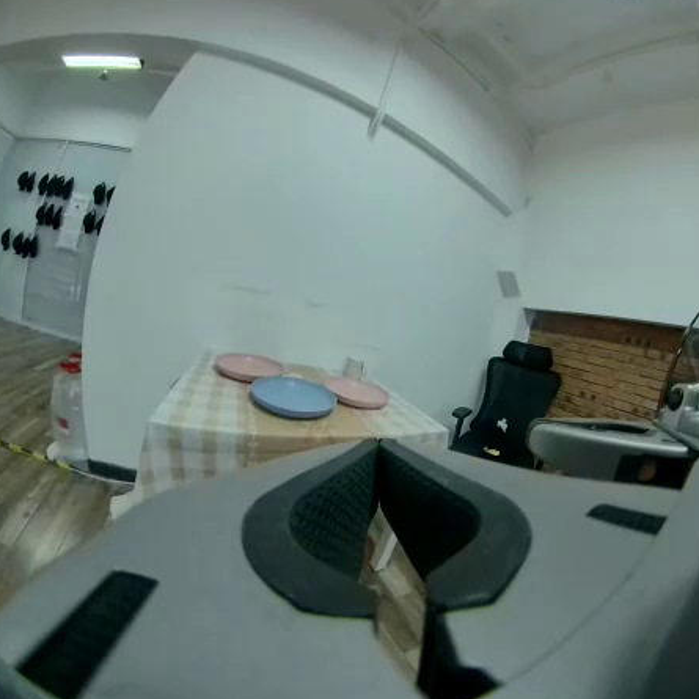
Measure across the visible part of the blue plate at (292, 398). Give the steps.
Actual span ≈ 23.3 cm
Opposite edges: (252, 387), (333, 408)
Apparent span = sqrt((333 - 252)^2 + (408 - 387)^2) = 84 px
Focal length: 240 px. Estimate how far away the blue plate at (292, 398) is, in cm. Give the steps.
Distance from the camera = focal length * actual span / apparent span = 240 * 23.3 / 84 = 66.6 cm
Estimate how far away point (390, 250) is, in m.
1.21
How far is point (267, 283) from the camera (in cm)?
95.9
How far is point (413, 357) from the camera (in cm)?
138.1
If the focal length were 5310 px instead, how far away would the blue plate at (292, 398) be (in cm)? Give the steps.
Distance from the camera = focal length * actual span / apparent span = 5310 * 23.3 / 84 = 1472.9 cm
